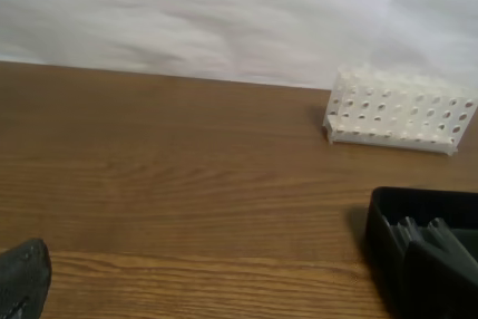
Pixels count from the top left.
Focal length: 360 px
What's the perforated white block seen at 390,110's width? No need to be exact.
94 millimeters
Quick question, how long is the perforated white block seen at 390,110? No need to be exact.
188 millimeters
